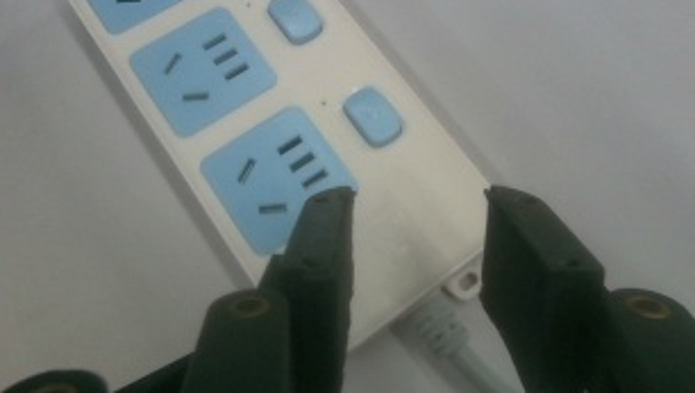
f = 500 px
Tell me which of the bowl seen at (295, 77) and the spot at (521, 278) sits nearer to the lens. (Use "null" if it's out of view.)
null
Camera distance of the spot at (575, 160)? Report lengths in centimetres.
Around 17.5 centimeters.
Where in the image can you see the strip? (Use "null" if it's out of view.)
(225, 67)
